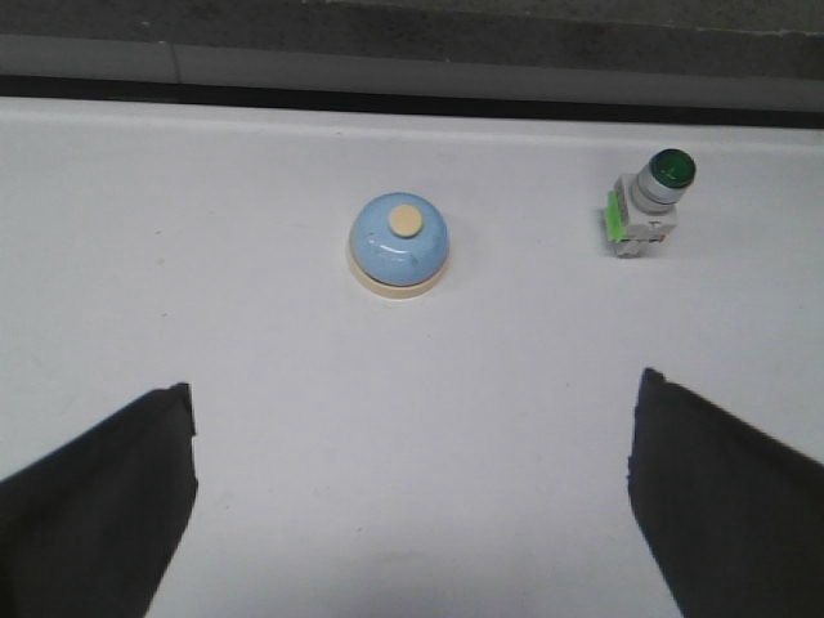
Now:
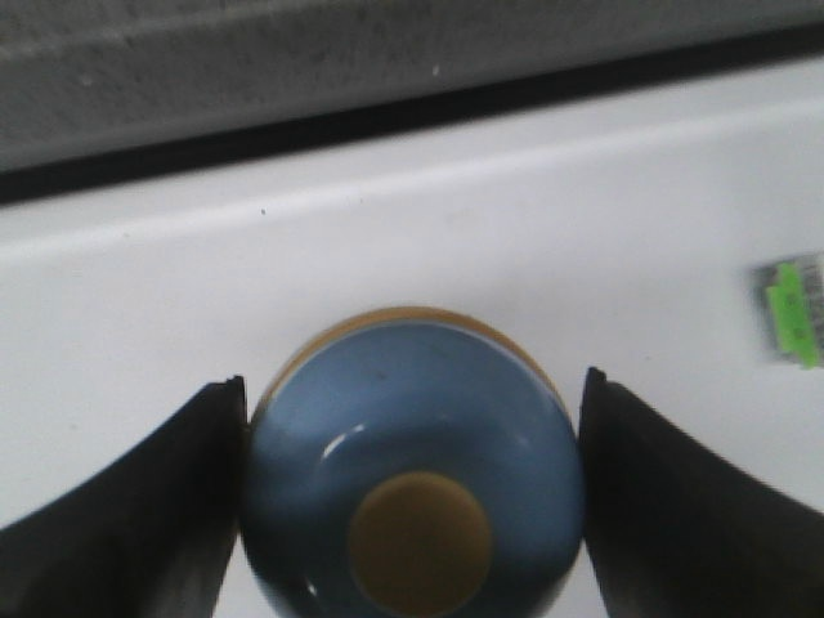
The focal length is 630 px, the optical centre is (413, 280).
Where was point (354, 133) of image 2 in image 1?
[395, 108]
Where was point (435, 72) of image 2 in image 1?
[447, 60]
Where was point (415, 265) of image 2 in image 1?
[418, 175]
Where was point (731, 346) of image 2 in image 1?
[583, 244]
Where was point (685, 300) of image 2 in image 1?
[561, 218]
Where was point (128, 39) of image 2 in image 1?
[330, 2]
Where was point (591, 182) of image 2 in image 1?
[518, 154]
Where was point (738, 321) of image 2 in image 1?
[588, 232]
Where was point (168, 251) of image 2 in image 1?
[286, 142]
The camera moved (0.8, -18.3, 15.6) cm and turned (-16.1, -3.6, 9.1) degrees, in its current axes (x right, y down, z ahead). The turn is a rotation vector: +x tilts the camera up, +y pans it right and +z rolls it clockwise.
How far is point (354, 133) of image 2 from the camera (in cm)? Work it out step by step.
In image 1: (395, 108)
Lens distortion: small
Without the rotation = (395, 108) rotated by (16.1, 3.6, -9.1) degrees = (389, -100)
Shift in y = -100 − 133 = -233 px
Pixels from centre = -100 − 280 = -380 px
Depth = (focal length × move down − pixels from centre × move ahead) ÷ shift = (630 × (-18.3) − (-380) × 15.6) ÷ (-233) = (-11529 − (-5928)) ÷ (-233) = -5601 ÷ (-233) = 24.0 cm
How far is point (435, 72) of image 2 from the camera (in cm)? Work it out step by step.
In image 1: (447, 60)
Lens distortion: small
Without the rotation = (447, 60) rotated by (16.1, 3.6, -9.1) degrees = (439, -174)
Shift in y = -174 − 72 = -246 px
Pixels from centre = -174 − 280 = -454 px
Depth = (focal length × move down − pixels from centre × move ahead) ÷ shift = (630 × (-18.3) − (-454) × 15.6) ÷ (-246) = (-11529 − (-7082.4)) ÷ (-246) = -4446.6 ÷ (-246) = 18.1 cm
